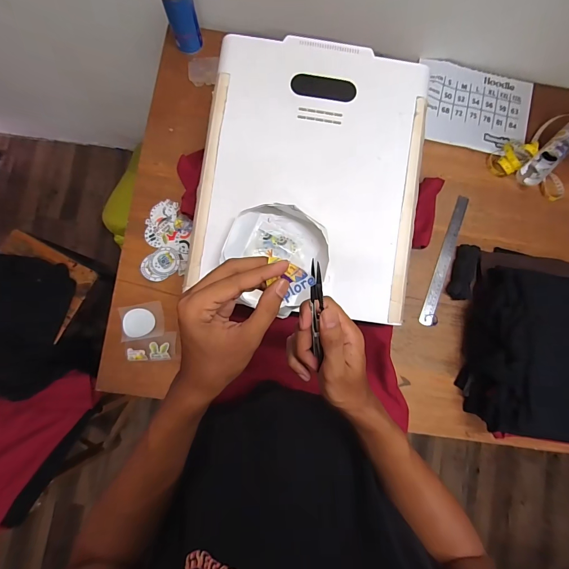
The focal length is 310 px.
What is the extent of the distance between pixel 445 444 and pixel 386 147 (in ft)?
4.75

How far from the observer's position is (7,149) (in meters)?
1.65

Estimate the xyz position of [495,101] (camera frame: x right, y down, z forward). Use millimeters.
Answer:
(529, -456, 800)

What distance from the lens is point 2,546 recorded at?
4.335 ft

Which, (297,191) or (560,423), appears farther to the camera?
(560,423)

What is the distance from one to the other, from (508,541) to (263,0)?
233.6 centimetres

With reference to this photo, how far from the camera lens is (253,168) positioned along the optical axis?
0.59 meters

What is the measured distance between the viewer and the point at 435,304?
73.5 cm

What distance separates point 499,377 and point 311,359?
1.668 ft

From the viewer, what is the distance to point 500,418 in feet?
2.02

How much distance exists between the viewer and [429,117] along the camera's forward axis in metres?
0.80

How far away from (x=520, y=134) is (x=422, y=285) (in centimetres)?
45.2

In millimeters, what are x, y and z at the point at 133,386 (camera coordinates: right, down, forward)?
(-353, 239, 729)

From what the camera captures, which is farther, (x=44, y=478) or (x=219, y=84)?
(x=44, y=478)

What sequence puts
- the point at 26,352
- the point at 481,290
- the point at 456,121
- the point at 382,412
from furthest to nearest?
the point at 26,352 > the point at 456,121 > the point at 481,290 > the point at 382,412

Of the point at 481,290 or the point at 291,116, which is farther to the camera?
the point at 481,290

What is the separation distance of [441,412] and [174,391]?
65.5 cm

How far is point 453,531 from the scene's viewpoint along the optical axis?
0.34 metres

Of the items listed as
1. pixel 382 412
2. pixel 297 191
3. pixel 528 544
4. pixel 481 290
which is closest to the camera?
pixel 382 412

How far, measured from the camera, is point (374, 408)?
331 millimetres

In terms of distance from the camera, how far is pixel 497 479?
1.47 m

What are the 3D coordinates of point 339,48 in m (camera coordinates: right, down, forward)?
(0.107, -0.450, 0.619)

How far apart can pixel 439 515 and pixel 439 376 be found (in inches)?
16.56
